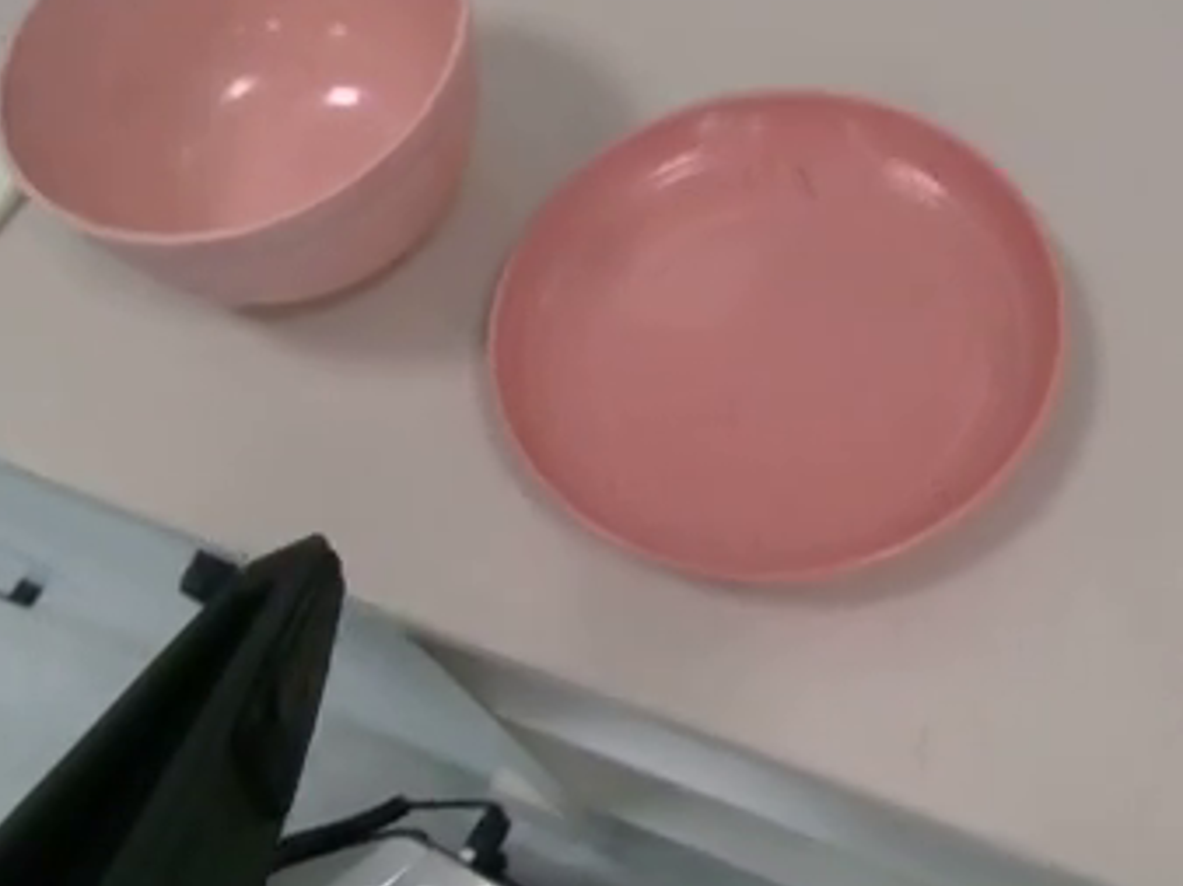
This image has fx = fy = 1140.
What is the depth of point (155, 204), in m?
0.384
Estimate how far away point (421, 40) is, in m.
0.364
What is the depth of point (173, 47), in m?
0.382
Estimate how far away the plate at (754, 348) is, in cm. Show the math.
Physical size ≈ 17.0 cm
Edge pixels: (525, 463), (1032, 210)
Apparent size = √((1032 − 525)² + (463 − 210)²) = 567 px
Distance = focal length × physical size / apparent size = 1140 × 17.0 / 567 = 34.2 cm
